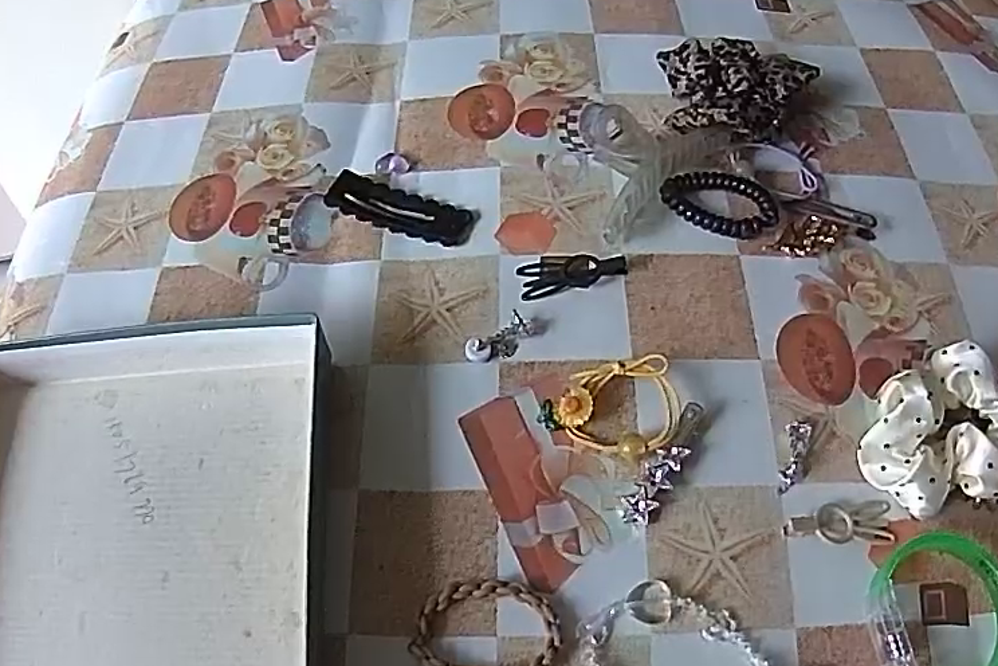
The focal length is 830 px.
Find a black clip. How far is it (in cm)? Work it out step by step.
Position in the image: (542, 277)
Opposite edges: (525, 281), (626, 258)
Span in pixels = √((626 - 525)² + (281 - 258)²) = 104 px
Actual span ≈ 5.3 cm
Distance from the camera = focal length · actual span / span in pixels = 830 · 5.3 / 104 = 42.3 cm
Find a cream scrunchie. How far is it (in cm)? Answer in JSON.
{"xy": [997, 458], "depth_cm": 30.8}
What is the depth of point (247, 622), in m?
0.340
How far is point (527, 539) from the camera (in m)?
0.353
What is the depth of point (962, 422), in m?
0.333
